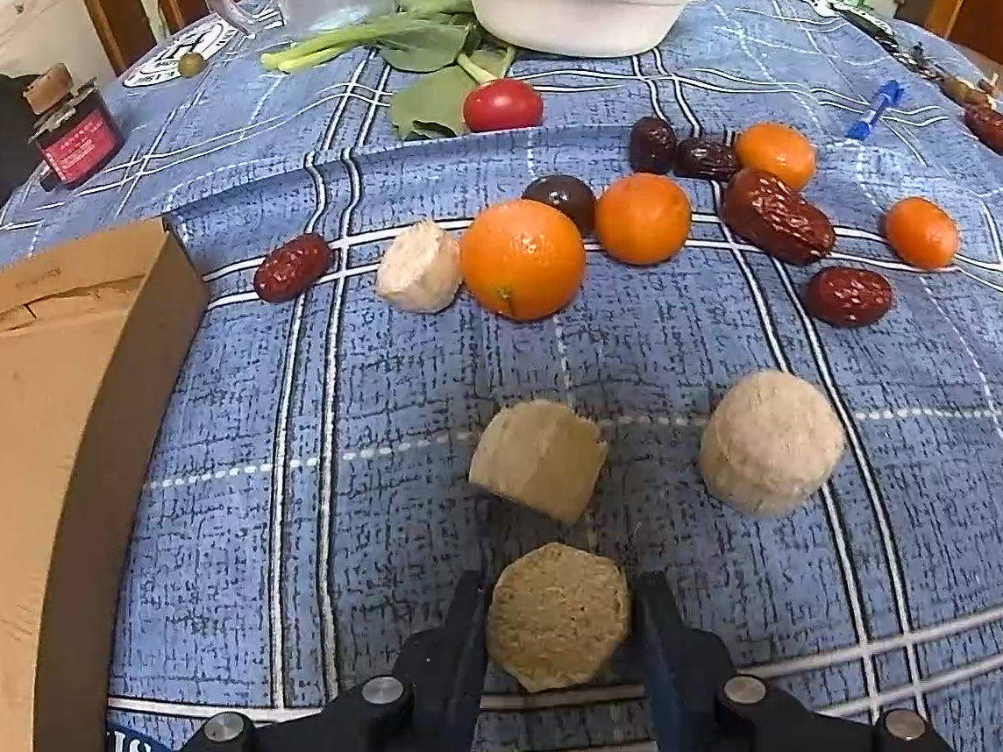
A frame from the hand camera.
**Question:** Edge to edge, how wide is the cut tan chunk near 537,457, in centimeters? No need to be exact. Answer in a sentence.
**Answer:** To grasp the cut tan chunk near 537,457, the gripper must open about 3 cm.

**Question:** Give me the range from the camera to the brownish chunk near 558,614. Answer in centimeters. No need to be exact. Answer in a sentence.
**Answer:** From the viewpoint of this photo, the brownish chunk near 558,614 is 10 cm away.

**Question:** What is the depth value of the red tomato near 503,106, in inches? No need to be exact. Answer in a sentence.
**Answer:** Relative to the camera, the red tomato near 503,106 sits at a depth of 7 in.

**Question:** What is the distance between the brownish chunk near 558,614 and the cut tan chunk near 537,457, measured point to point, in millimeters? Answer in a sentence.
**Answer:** distance from the brownish chunk near 558,614 to the cut tan chunk near 537,457 is roughly 34 mm

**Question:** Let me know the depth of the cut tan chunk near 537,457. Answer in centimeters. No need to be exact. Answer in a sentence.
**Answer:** The cut tan chunk near 537,457 has a depth from the camera of 12 cm.

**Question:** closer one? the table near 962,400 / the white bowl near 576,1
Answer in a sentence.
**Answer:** Weighing the table near 962,400 against the white bowl near 576,1 for camera distance, the nearer is the table.

